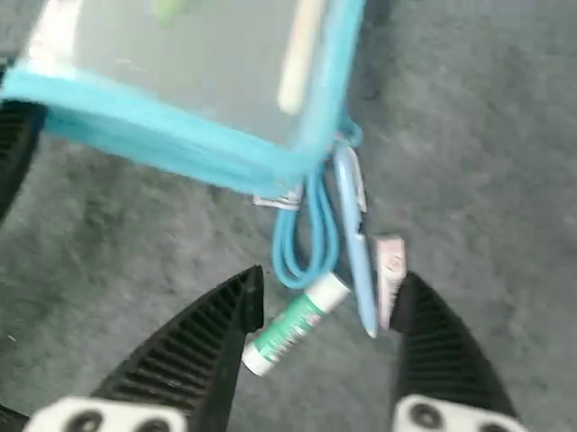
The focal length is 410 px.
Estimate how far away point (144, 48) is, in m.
0.169
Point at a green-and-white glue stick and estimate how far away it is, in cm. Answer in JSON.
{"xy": [305, 312], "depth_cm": 25.3}
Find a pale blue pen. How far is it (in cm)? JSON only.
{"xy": [343, 155], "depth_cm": 25.1}
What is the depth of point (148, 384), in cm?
8.2
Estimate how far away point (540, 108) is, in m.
0.261
